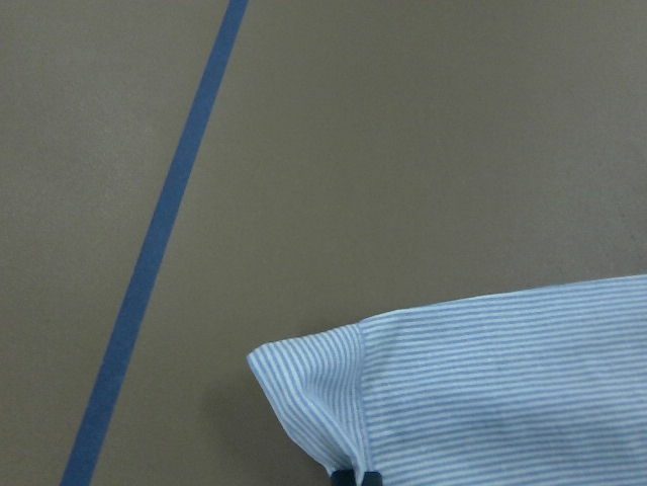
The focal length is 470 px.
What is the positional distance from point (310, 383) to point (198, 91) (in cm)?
15.2

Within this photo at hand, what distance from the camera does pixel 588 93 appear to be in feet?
0.792

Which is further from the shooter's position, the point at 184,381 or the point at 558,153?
the point at 558,153

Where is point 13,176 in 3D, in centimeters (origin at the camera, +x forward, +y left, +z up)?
(20.9, 13.9, 3.1)

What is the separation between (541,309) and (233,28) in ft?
0.672

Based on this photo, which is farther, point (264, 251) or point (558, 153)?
point (558, 153)

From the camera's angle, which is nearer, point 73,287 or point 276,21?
point 73,287

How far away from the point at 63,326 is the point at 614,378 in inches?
8.46

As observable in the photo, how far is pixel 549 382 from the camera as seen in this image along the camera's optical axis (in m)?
0.179

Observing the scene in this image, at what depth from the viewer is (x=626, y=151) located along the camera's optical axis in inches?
8.98

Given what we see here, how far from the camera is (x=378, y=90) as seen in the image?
0.777 feet

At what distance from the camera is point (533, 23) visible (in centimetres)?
25.9

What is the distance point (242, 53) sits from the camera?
0.243m

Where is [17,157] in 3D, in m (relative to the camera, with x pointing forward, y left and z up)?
(0.213, 0.139, 0.040)

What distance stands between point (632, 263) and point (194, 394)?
19.2 centimetres

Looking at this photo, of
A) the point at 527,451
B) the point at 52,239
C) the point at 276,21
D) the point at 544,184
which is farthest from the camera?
the point at 276,21

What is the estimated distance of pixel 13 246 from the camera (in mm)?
196

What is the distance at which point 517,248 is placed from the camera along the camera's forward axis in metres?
0.206

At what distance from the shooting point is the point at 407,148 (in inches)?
8.81

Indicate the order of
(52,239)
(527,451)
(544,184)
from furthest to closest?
1. (544,184)
2. (52,239)
3. (527,451)

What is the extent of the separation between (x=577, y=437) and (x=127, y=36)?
0.275 m

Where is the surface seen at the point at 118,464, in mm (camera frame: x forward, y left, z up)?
(166, 73, -77)

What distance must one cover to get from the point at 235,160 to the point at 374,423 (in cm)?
12.9
